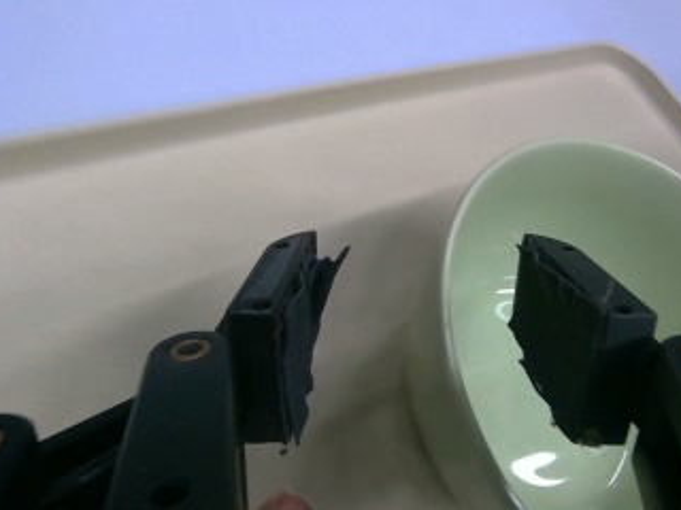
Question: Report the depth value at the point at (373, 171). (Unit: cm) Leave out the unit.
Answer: 18.8

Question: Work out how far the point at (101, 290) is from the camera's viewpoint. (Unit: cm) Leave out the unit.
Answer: 14.0

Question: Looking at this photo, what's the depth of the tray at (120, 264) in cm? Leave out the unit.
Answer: 14.4

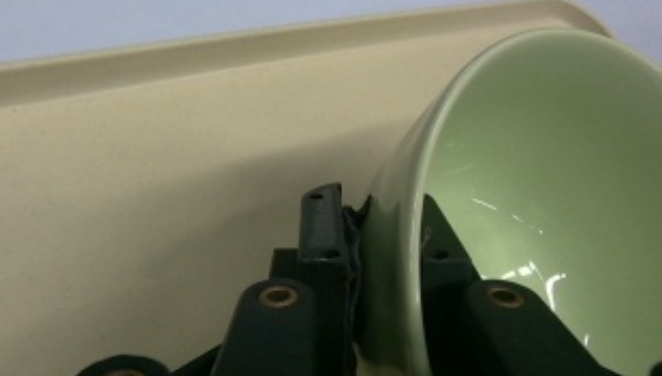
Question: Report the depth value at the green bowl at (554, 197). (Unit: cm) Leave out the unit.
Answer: 18.2

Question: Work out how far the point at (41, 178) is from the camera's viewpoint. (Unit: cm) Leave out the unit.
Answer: 13.6

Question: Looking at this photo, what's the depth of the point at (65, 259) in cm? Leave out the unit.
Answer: 12.8

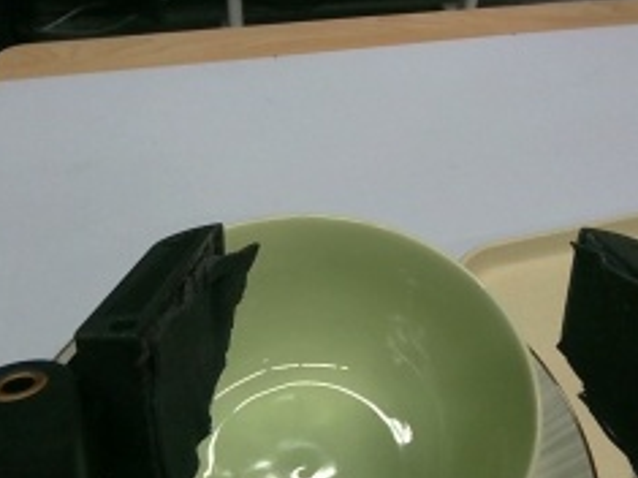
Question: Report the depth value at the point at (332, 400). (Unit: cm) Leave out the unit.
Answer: 21.9

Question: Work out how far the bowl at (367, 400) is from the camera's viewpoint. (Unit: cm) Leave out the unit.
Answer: 22.0

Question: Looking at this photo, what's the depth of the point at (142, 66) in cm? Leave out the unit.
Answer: 45.2

